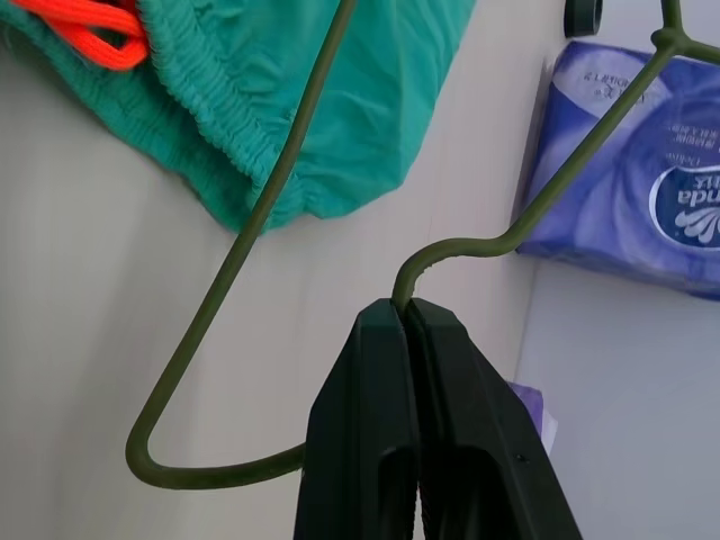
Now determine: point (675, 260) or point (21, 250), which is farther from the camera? Point (675, 260) is further.
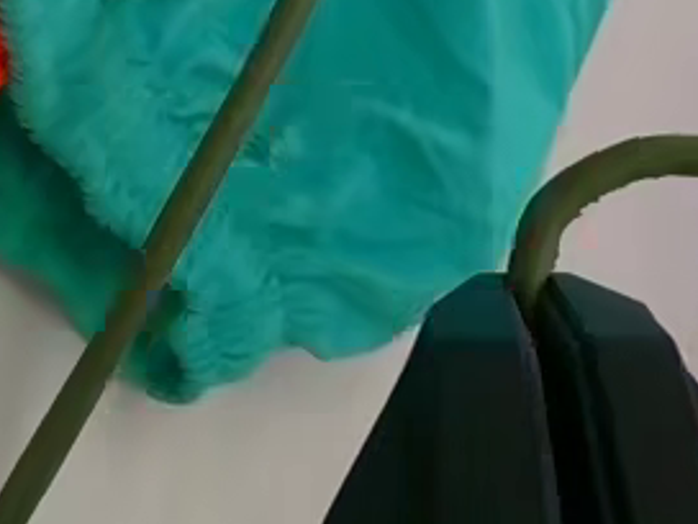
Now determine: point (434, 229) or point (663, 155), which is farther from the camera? Point (434, 229) is further.
